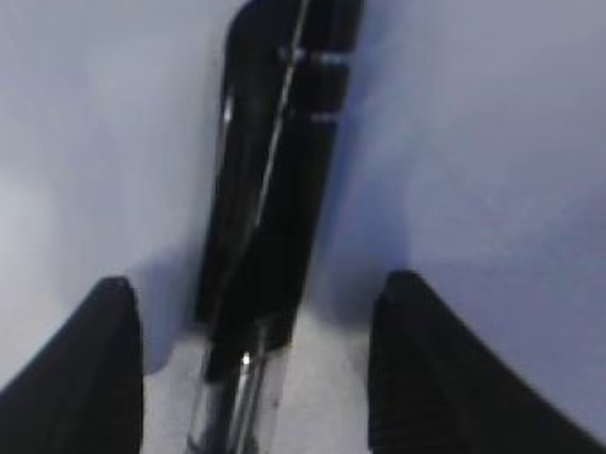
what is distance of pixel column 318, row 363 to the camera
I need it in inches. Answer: 5.1
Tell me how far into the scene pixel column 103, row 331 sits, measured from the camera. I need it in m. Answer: 0.100
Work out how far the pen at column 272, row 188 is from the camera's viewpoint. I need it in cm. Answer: 11.0
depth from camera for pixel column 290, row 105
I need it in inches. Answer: 4.2
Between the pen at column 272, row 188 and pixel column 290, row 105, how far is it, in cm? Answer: 1.1
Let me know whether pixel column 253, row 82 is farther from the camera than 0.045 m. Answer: yes
